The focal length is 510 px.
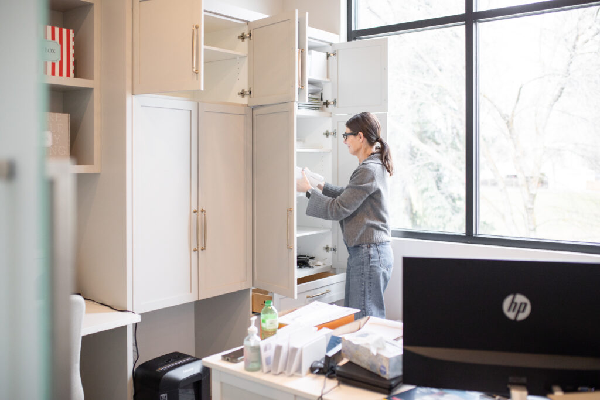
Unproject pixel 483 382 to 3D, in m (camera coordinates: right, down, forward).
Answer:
(0.46, 0.46, 1.29)

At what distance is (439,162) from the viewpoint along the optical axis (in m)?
3.77

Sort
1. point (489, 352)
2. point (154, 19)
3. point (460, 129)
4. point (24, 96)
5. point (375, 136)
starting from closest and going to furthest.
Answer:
point (24, 96) → point (489, 352) → point (154, 19) → point (375, 136) → point (460, 129)

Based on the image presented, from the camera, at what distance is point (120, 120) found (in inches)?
103

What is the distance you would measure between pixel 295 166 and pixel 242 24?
97 cm

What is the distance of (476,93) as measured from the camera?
357 centimetres

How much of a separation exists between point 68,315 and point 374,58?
332 cm

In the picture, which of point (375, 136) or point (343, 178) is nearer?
point (375, 136)

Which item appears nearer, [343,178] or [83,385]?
[83,385]

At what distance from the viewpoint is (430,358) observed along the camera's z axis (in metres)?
1.33

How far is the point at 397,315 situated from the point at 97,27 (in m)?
2.75

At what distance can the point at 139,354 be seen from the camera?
10.6 ft

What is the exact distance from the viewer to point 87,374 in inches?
113

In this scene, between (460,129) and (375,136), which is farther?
(460,129)

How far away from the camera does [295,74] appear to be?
2.84 m

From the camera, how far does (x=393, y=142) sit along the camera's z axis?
399 cm

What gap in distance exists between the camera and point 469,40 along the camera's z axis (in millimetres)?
3541

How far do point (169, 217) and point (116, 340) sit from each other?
690 millimetres

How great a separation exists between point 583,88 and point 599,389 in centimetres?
246

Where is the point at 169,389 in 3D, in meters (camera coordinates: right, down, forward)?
(-0.65, 0.95, 2.58)

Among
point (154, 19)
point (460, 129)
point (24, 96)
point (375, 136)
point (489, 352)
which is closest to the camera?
point (24, 96)

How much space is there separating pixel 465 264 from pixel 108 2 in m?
2.31

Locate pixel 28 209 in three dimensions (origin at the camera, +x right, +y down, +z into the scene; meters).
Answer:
(-0.34, 0.01, 0.64)
